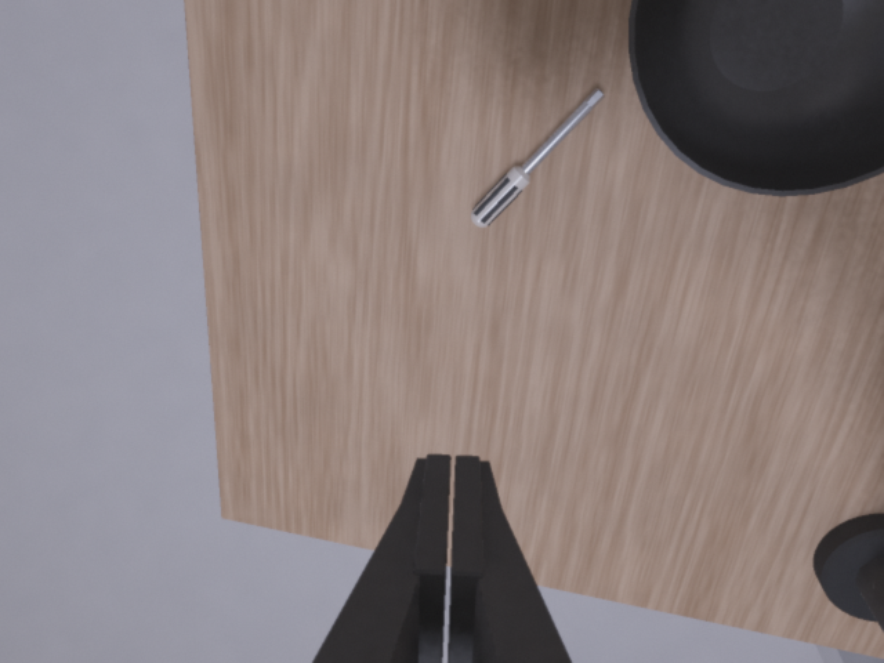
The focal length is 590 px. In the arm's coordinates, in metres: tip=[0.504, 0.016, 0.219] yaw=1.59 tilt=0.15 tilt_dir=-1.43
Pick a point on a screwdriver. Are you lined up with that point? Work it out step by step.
Screwdriver: pixel (521, 174)
Where the gripper would land: (526, 230)
Error right in the picture ≈ -0.006 m
Error up in the picture ≈ 0.040 m
Picture right, in the arm's axes = (cos(yaw), sin(yaw)) = (cos(1.59), sin(1.59)) = (-0.019, 1.000)
Picture up, in the arm's axes = (-sin(yaw), cos(yaw)) = (-1.000, -0.019)
Move = error right × picture right + error up × picture up = -0.006 × (-0.019, 1.000) + 0.040 × (-1.000, -0.019) = (-0.040, -0.007) m
Goal = tip + move = (0.504, 0.016) + (-0.040, -0.007) = (0.464, 0.009) m
Length of the move = √((-0.040)² + (-0.007)²) = 0.041 m
Lined up (within 0.02 m)? 0.041 ≥ 0.02, so no
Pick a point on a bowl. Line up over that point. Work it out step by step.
Bowl: pixel (764, 89)
Where the gripper would land: (526, 230)
Error right in the picture ≈ 0.134 m
Error up in the picture ≈ 0.096 m
Picture right, in the arm's axes = (cos(yaw), sin(yaw)) = (cos(1.59), sin(1.59)) = (-0.019, 1.000)
Picture up, in the arm's axes = (-sin(yaw), cos(yaw)) = (-1.000, -0.019)
Move = error right × picture right + error up × picture up = 0.134 × (-0.019, 1.000) + 0.096 × (-1.000, -0.019) = (-0.099, 0.132) m
Goal = tip + move = (0.504, 0.016) + (-0.099, 0.132) = (0.405, 0.148) m
Length of the move = √((-0.099)² + 0.132²) = 0.165 m
Lined up before moving (within 0.02 m)? 0.165 ≥ 0.02, so no
